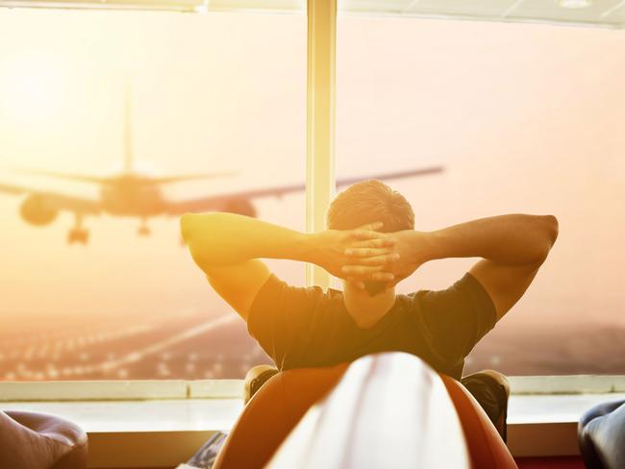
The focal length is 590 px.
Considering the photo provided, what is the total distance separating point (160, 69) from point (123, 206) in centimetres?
129

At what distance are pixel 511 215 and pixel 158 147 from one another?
268 centimetres

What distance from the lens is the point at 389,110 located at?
10.5 ft

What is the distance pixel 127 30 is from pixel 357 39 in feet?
4.59

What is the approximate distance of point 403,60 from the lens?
318cm

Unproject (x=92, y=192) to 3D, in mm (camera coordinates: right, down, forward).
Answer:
(-1595, -304, 4270)

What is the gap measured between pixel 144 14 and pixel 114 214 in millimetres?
1858

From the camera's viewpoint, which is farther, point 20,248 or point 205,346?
point 205,346

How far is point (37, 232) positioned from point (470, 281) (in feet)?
8.56

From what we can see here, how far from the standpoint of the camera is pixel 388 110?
3188 millimetres

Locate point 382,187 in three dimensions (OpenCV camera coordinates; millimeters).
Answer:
(146, -98, 1231)

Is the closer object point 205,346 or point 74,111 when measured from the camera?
point 74,111

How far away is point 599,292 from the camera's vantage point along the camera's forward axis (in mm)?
2900

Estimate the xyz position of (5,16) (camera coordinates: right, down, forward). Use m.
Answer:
(-1.34, -0.95, 2.56)

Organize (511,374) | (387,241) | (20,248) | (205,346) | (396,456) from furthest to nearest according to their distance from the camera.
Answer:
(205,346) > (20,248) > (511,374) > (387,241) > (396,456)

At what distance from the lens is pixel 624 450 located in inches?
56.2

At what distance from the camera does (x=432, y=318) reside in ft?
3.94

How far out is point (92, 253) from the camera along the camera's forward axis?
3391 millimetres

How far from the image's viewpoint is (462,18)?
106 inches

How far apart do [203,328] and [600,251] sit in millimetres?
2759

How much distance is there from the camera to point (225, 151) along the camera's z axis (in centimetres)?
388

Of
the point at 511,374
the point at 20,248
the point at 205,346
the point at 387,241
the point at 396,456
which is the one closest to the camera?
the point at 396,456

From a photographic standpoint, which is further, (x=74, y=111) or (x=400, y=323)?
(x=74, y=111)
